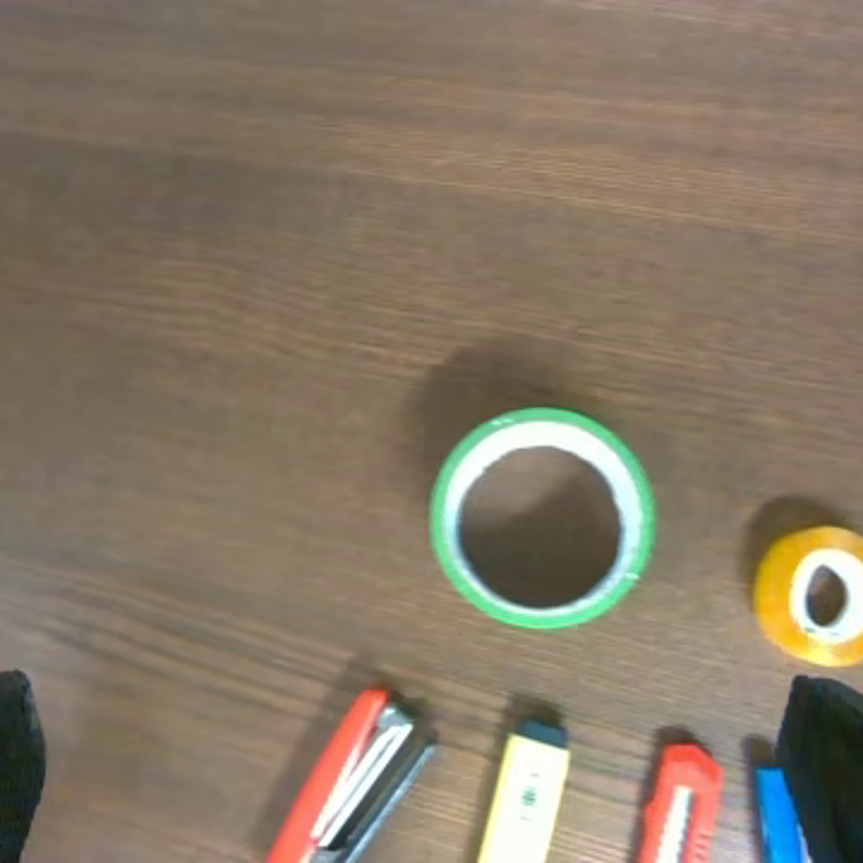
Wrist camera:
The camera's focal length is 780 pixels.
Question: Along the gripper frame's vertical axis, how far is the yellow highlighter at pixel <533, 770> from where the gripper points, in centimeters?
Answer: down by 19.8

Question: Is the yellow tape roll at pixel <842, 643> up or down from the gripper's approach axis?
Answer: down

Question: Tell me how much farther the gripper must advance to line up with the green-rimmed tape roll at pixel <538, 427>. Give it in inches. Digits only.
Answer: 8.8

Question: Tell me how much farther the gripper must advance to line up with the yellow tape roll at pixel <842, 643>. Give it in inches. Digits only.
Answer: 7.2

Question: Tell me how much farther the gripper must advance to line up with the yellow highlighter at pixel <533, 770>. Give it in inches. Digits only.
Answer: 6.6

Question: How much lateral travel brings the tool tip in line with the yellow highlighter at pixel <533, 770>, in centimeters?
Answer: right by 4.8

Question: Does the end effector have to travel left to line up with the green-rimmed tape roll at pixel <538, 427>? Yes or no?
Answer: no

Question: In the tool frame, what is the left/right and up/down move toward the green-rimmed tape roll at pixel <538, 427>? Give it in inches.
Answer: right by 1.9; down by 2.5

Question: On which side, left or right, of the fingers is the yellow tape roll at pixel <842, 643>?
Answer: right

